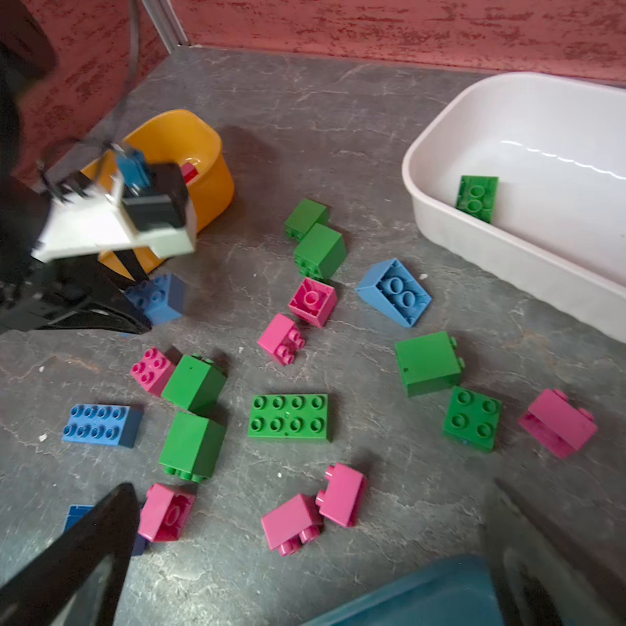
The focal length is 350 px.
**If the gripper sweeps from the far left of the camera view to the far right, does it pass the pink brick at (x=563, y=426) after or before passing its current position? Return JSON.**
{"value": "after"}

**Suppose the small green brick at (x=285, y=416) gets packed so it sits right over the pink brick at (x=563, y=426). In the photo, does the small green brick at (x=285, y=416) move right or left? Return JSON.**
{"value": "right"}

